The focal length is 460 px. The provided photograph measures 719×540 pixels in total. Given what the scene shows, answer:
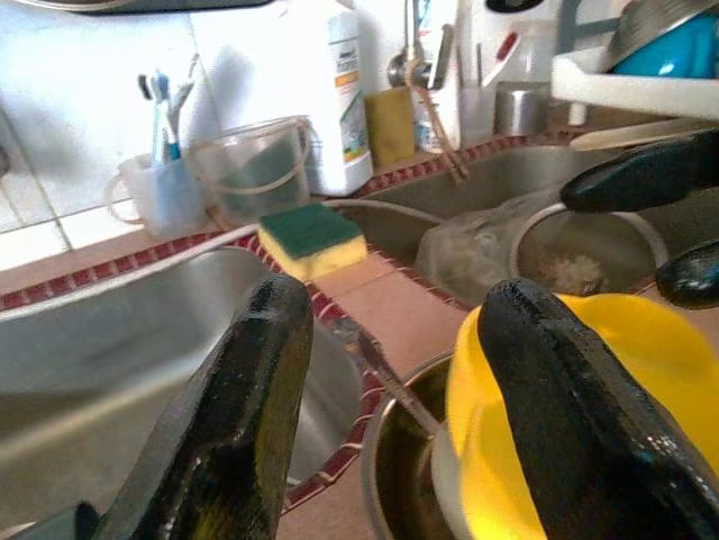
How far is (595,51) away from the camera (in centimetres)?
70.3

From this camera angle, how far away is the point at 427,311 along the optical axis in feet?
1.07

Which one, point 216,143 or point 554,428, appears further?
point 216,143

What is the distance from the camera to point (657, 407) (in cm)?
6.4

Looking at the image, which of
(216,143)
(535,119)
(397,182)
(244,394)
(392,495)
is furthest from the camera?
(535,119)

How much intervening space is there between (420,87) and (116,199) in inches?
15.56

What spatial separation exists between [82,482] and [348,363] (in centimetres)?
31.5

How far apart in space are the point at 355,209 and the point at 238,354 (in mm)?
477

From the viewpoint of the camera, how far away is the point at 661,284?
15.2cm

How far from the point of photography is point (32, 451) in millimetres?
451

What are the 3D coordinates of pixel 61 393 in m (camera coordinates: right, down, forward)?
(-0.311, 0.129, 0.463)

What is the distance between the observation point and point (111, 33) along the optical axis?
44.6 cm

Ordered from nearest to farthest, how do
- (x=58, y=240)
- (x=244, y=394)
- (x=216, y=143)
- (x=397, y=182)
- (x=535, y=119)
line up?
(x=244, y=394), (x=216, y=143), (x=58, y=240), (x=397, y=182), (x=535, y=119)

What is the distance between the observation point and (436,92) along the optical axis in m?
0.60

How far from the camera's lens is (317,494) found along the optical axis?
214 millimetres

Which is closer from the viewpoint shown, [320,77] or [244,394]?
[244,394]

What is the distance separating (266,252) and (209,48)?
24.6 cm

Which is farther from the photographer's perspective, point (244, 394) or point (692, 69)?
point (692, 69)

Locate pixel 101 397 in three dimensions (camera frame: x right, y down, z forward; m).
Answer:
(-0.282, 0.139, 0.483)

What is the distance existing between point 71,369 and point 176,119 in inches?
10.82

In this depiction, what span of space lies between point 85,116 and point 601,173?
0.48 meters

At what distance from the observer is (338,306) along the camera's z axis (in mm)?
349

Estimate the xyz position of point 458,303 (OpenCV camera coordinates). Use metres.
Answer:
(0.069, 0.026, 0.331)
